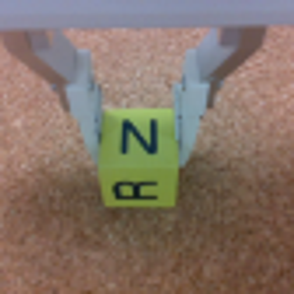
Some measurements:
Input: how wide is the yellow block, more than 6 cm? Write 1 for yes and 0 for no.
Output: 0
